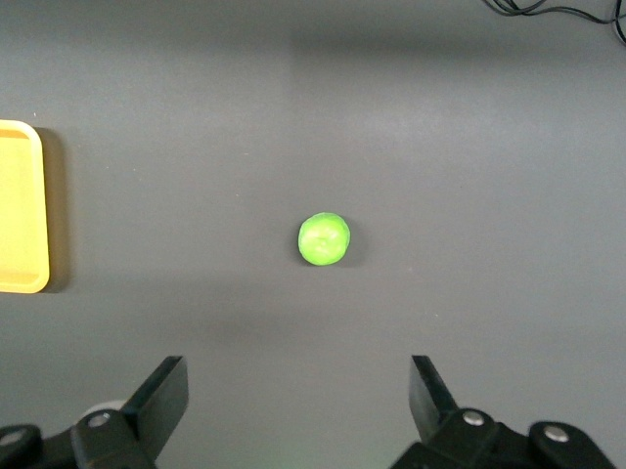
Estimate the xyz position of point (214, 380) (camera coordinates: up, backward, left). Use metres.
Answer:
(-0.241, -0.628, 0.168)

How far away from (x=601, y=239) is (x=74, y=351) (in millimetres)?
859

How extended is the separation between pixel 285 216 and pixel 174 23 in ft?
1.055

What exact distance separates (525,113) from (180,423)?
739 mm

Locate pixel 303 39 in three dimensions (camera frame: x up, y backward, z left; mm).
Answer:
(282, -540, 17)

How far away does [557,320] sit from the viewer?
588 mm

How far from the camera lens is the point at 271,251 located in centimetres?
59.0

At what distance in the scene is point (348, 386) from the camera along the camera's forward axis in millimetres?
620

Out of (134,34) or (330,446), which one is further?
(330,446)

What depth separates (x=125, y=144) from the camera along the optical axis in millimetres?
573

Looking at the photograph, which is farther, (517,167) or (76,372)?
(76,372)

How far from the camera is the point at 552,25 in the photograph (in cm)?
52.3

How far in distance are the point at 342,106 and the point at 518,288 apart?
0.388 meters

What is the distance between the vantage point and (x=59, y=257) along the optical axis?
606 mm

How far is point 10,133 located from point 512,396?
0.884 metres

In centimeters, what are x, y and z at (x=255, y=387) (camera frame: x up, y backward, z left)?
(-25.2, -62.7, 9.9)

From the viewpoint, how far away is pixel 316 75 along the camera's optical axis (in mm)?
547

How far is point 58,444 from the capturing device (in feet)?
0.338

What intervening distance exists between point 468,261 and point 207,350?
439 millimetres

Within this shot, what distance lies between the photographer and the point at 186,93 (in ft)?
1.829

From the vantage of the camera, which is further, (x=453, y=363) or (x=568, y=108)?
(x=453, y=363)
